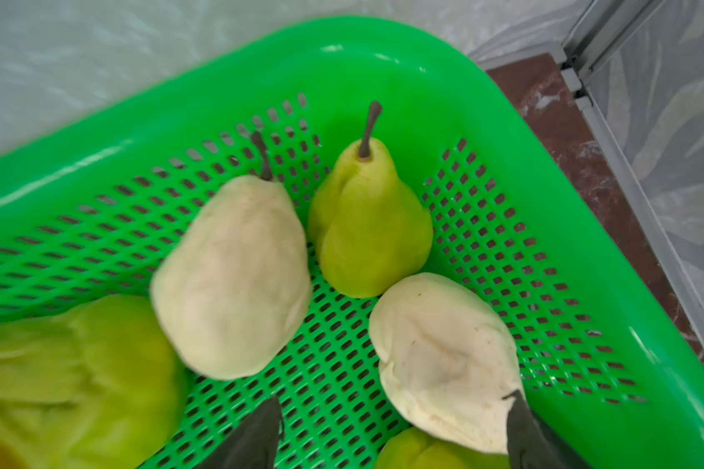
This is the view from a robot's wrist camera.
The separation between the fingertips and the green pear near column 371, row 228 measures 7.0 cm.
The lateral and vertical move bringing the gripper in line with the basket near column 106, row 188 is 11.1 cm to the left and 6.0 cm up.
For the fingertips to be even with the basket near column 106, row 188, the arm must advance 4.4 cm.
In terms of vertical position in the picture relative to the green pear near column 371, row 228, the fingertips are further down.
